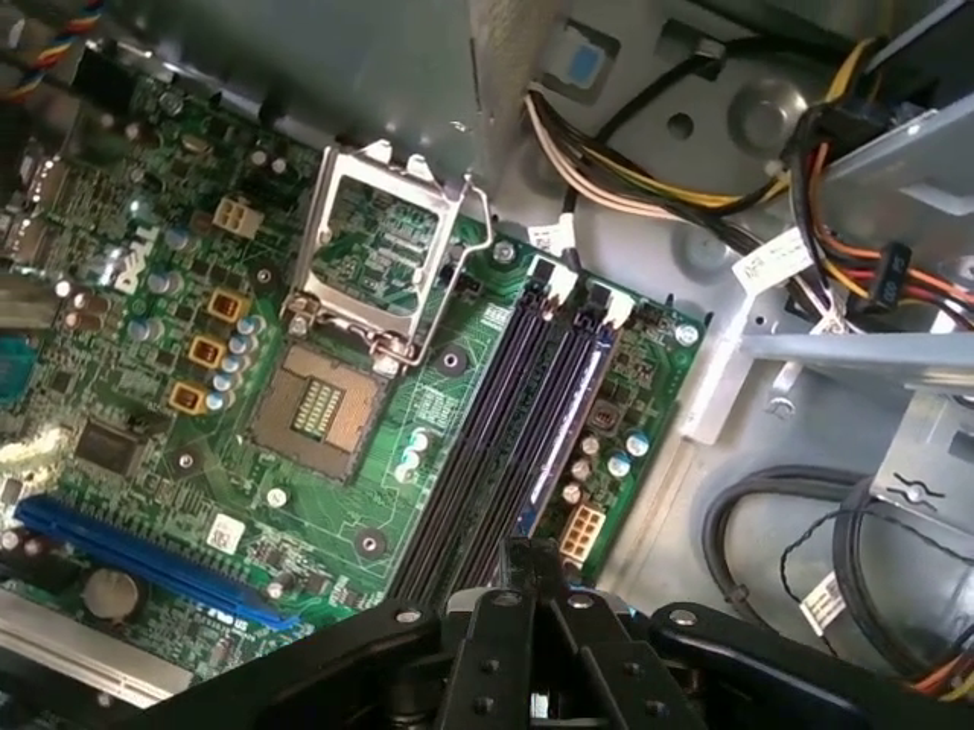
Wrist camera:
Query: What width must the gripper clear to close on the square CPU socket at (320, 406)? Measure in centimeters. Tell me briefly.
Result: Maybe 4.0 centimetres.
